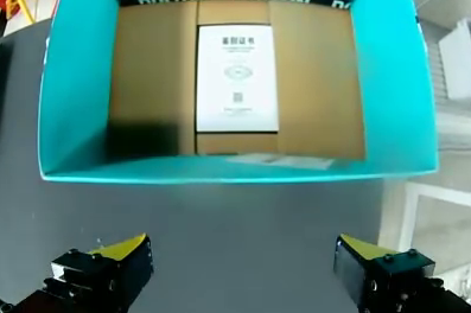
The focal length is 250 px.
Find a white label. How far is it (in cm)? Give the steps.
Position in the image: (237, 102)
Endpoints: (197, 78), (275, 78)
Size in the image = 275 - 197 = 78 px
Real size: about 11.2 cm
Distance from the camera = focal length * real size / size in the image = 250 * 11.2 / 78 = 35.9 cm
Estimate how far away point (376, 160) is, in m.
0.315
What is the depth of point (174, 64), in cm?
34.3
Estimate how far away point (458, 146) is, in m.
1.025
